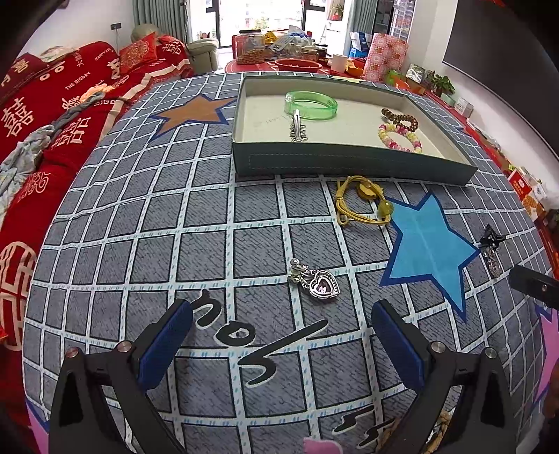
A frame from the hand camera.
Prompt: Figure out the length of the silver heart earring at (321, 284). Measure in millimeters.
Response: 33 millimeters

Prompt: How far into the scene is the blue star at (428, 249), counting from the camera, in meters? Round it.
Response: 0.15 meters

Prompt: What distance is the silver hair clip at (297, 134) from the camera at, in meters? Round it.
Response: 0.20 meters

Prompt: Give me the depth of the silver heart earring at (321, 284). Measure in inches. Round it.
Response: 5 inches

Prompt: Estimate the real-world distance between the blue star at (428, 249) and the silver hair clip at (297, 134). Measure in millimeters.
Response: 165 millimeters

